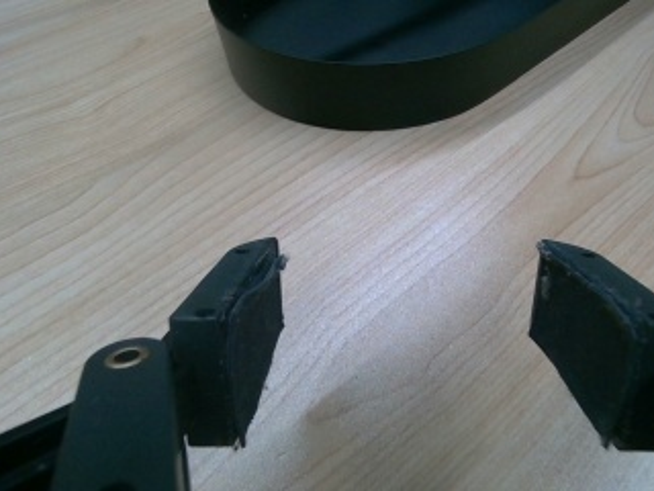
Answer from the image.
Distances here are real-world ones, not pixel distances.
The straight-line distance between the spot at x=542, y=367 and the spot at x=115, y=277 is 13.9 centimetres.
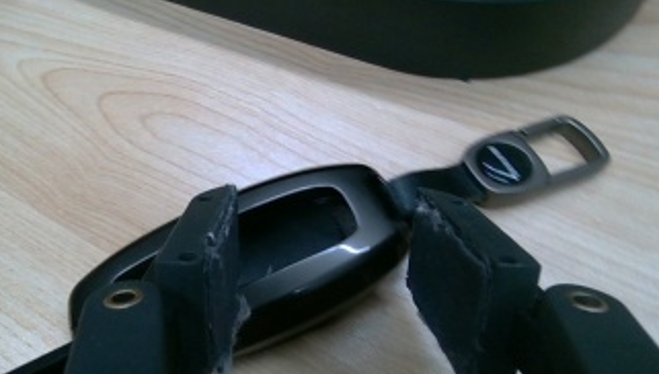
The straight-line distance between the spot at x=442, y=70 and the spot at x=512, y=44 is 2.2 centimetres.
